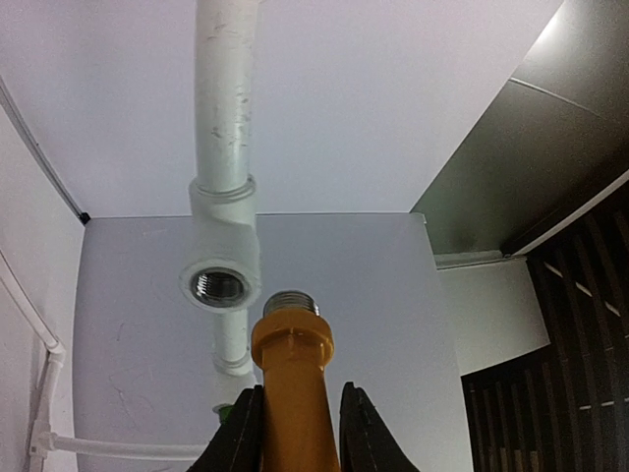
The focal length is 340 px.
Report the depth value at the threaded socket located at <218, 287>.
15.9cm

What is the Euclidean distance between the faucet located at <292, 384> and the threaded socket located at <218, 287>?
8.3cm

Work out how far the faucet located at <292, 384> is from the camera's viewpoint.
8.7cm

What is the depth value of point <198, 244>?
15.0cm

